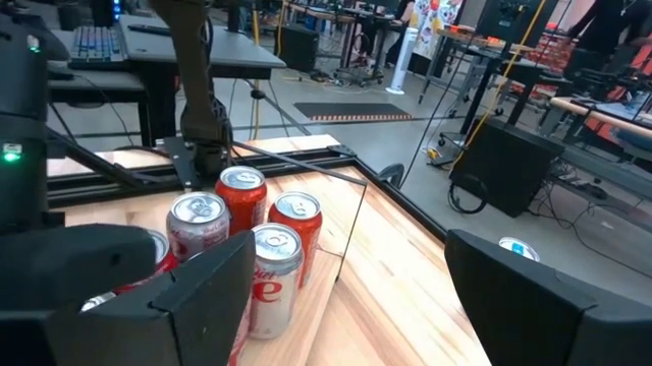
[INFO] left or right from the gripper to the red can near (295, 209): Left
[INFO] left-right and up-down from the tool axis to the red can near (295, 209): 2 in to the left; 4 in down
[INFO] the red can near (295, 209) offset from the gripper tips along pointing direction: 10 in
